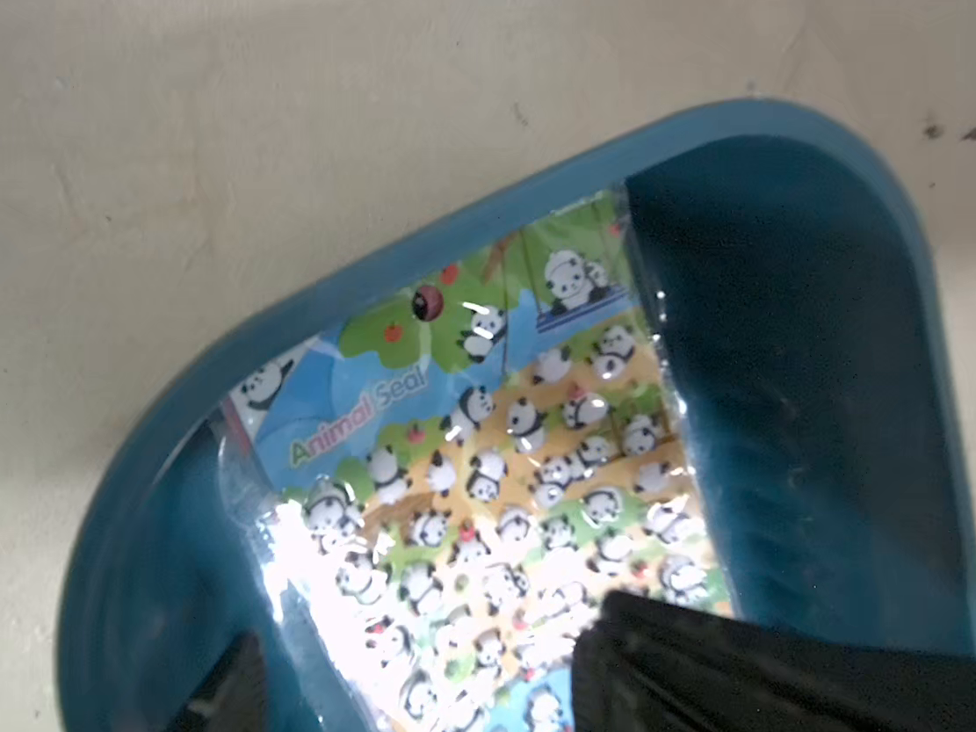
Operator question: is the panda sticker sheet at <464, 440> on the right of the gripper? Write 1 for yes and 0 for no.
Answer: 1
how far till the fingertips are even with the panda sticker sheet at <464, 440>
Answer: Estimated 5.5cm.
